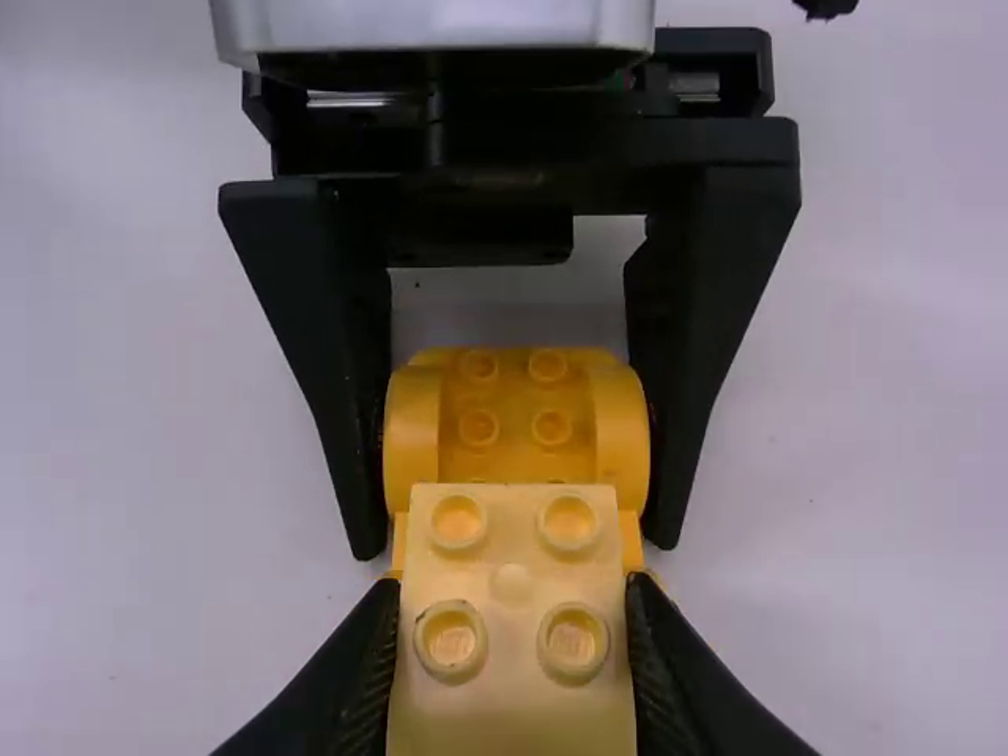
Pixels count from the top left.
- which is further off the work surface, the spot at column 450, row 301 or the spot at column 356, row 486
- the spot at column 356, row 486
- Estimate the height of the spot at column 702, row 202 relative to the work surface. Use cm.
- approximately 7.0 centimetres
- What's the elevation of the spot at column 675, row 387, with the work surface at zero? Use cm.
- approximately 4.0 centimetres
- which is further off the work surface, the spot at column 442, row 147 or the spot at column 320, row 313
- the spot at column 442, row 147
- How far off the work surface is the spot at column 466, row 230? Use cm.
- approximately 3.3 centimetres
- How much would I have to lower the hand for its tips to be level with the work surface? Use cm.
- approximately 4.6 centimetres
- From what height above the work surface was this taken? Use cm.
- approximately 14.6 centimetres
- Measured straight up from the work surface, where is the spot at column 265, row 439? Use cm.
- approximately 0.0 centimetres
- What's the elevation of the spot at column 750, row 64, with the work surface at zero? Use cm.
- approximately 7.8 centimetres
